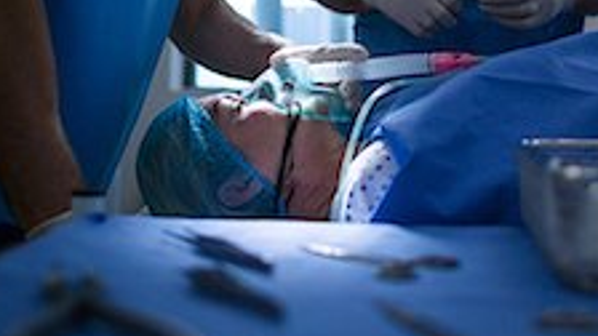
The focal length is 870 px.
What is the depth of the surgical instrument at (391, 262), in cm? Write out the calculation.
Edges: (305, 252), (460, 265)
Real size ~ 10.2 cm
Size in the image = sqrt((460 - 305)**2 + (265 - 252)**2) = 156 px
Depth = focal length * real size / size in the image = 870 * 10.2 / 156 = 56.9 cm
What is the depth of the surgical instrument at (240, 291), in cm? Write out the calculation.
Edges: (185, 272), (284, 308)
Real size ~ 5.7 cm
Size in the image = sqrt((284 - 185)**2 + (308 - 272)**2) = 105 px
Depth = focal length * real size / size in the image = 870 * 5.7 / 105 = 47.2 cm
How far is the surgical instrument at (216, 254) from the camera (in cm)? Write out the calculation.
Edges: (168, 232), (274, 268)
Real size ~ 7.3 cm
Size in the image = sqrt((274 - 168)**2 + (268 - 232)**2) = 112 px
Depth = focal length * real size / size in the image = 870 * 7.3 / 112 = 56.7 cm
